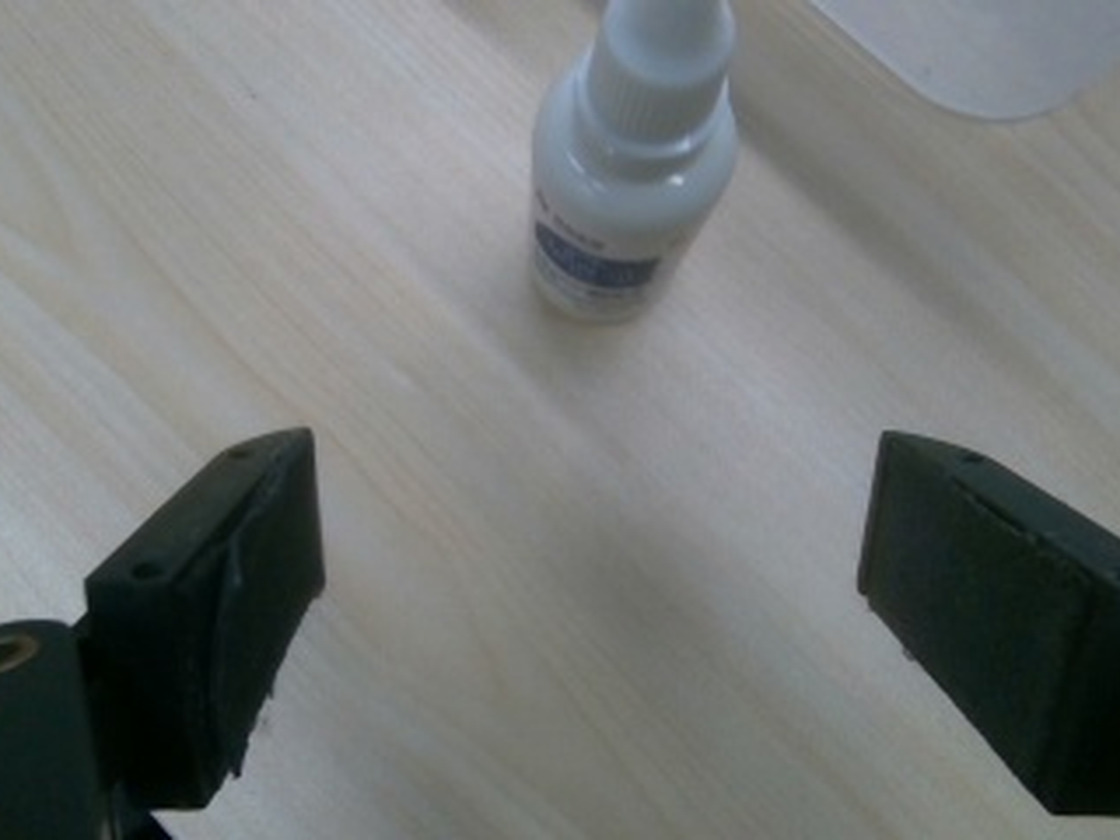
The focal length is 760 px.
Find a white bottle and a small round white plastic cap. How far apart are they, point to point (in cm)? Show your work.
White bottle: at (638, 131), depth ≈ 10.0 cm
Small round white plastic cap: at (663, 43), depth ≈ 8.8 cm
Offset in the image plane ≈ 0.6 cm
Depth offset = 10.0 − 8.8 = 1.2 cm
Total distance = √(offset in the image plane² + depth offset²) = √(0.6² + 1.2²) = 1.3 cm
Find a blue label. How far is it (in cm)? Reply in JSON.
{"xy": [607, 271], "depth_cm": 12.7}
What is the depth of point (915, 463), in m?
0.09
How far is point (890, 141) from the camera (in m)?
0.17
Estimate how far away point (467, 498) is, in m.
0.15
